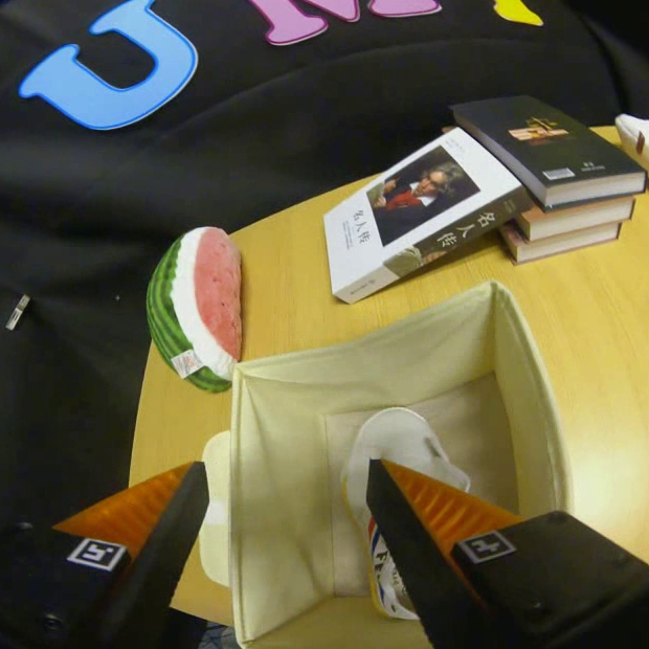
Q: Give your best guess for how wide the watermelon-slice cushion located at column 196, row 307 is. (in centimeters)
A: It measures about 14.4 centimeters.
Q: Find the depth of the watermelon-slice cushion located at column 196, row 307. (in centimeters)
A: Estimated at 46.1 centimeters.
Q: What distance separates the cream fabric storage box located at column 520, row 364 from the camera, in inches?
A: Around 6.9 inches.
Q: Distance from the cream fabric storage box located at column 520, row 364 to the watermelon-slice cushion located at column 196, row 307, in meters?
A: Roughly 0.398 meters in a straight line.
